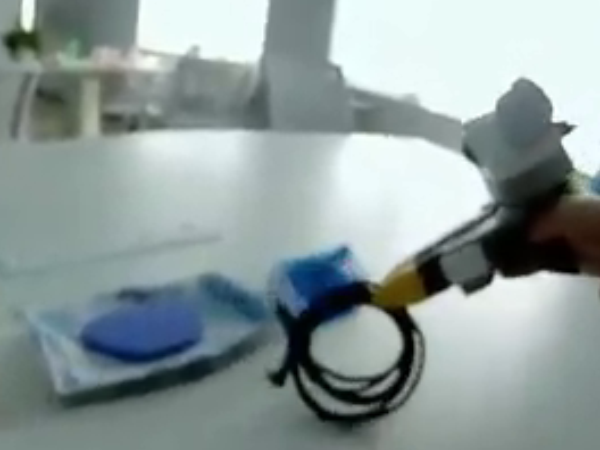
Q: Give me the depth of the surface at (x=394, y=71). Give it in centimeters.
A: Depth: 263.1 cm.
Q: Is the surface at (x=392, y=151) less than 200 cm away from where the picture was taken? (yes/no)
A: Yes.
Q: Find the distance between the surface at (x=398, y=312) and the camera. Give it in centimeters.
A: 35.4 cm.
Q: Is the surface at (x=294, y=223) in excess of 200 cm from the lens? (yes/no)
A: No.
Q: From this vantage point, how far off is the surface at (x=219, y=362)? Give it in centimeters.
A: Maybe 38.0 cm.
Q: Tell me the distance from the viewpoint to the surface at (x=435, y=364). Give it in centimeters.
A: About 45.6 cm from the camera.
